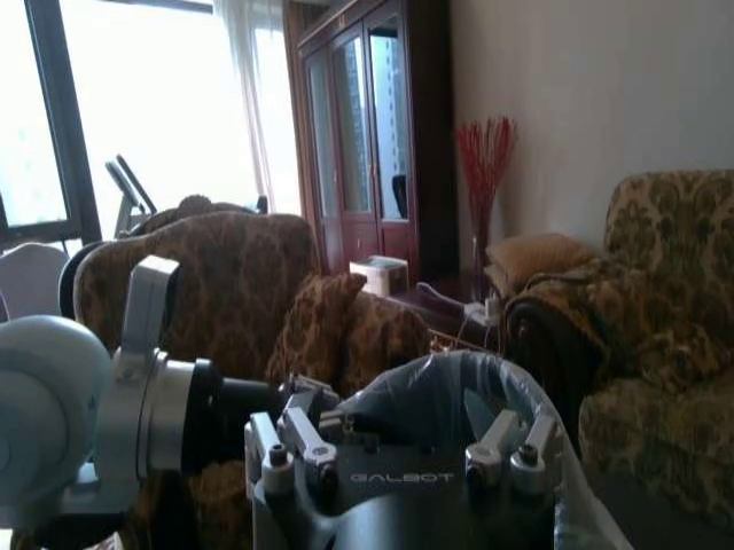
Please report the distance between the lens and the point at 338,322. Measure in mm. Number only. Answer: 1532
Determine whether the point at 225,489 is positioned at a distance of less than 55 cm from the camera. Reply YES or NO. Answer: NO
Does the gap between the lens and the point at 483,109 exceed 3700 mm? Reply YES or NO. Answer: NO
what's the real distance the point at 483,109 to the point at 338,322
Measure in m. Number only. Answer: 1.779
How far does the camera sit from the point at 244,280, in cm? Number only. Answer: 174.5
